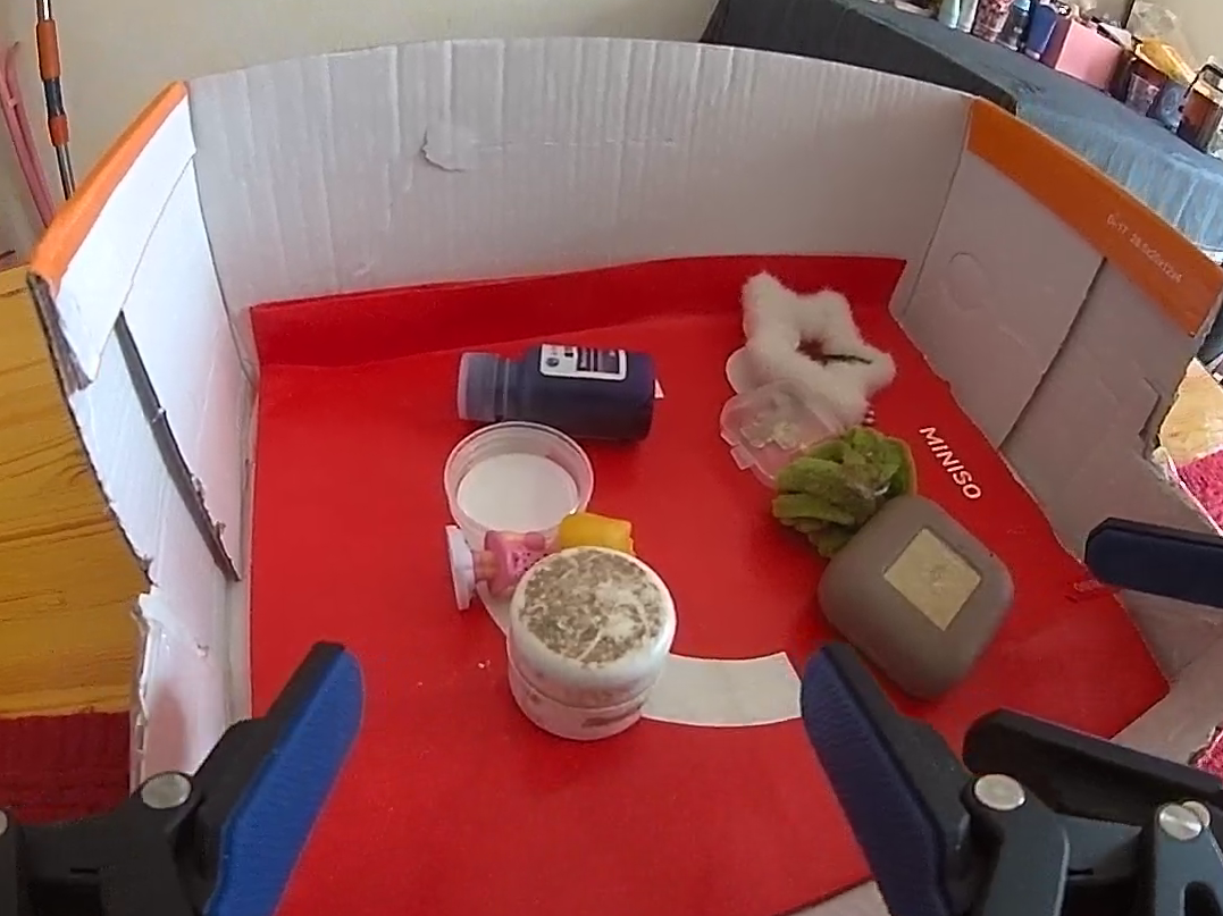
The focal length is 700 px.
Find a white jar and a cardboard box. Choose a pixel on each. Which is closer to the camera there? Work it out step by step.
White jar: at (588, 615), depth ≈ 14.1 cm
Cardboard box: at (1062, 308), depth ≈ 19.7 cm
Depths: 14.1 < 19.7
Closer to the camera: white jar
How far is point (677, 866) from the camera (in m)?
0.131
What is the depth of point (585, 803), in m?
0.142
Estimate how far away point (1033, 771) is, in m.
0.096
